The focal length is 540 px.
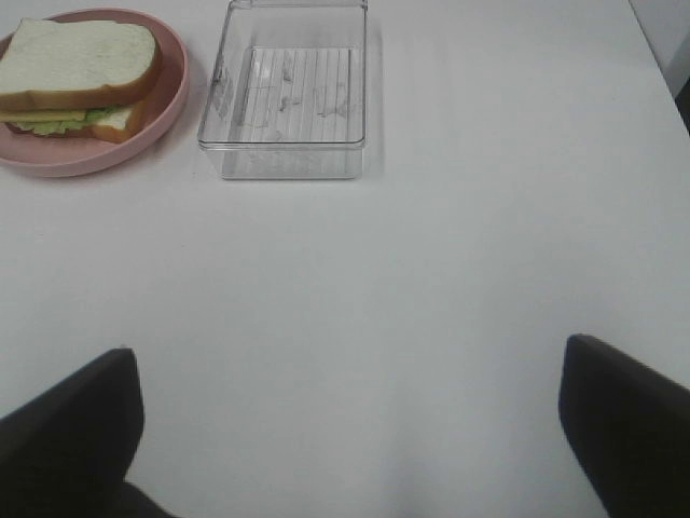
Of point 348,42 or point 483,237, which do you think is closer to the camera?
point 483,237

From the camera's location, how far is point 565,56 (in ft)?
1.76

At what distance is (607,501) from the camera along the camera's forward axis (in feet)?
0.33

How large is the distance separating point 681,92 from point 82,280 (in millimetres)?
556

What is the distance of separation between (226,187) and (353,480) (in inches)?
9.90

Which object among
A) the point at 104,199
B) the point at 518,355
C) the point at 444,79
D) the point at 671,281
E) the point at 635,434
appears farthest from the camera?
the point at 444,79

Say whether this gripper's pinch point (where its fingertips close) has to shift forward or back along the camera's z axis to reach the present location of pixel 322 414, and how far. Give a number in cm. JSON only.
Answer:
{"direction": "forward", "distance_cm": 23.3}

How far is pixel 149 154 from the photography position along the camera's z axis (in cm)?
47.7

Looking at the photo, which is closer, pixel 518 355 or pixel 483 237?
pixel 518 355

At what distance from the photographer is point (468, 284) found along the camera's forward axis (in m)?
0.40

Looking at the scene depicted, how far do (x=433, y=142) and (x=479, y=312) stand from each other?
16.6cm

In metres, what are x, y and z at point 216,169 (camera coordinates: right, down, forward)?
(-0.108, -0.058, 0.454)

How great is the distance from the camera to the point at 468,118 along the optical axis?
1.626 feet

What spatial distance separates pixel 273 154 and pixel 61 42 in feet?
0.75

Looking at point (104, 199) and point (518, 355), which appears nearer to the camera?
point (518, 355)

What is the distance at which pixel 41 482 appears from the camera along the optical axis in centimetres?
8.2

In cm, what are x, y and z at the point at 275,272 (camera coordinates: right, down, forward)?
(-5.3, 2.5, 41.1)

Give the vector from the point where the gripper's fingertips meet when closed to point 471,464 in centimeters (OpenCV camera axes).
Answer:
(7.8, 10.8, 21.5)

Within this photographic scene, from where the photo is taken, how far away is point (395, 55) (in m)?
0.54

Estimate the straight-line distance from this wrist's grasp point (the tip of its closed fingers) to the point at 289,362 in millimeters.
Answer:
261

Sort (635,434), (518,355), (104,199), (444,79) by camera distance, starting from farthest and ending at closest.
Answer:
(444,79) → (104,199) → (518,355) → (635,434)

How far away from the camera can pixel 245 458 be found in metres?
0.34

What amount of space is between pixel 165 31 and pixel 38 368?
331mm

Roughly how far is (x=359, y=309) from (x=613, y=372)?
0.30 metres

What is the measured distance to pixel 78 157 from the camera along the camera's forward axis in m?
0.47

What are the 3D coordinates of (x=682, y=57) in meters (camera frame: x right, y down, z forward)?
(0.309, -0.166, 0.497)

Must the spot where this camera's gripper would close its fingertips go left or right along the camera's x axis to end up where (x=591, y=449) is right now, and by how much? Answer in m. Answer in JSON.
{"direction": "right", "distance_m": 0.047}
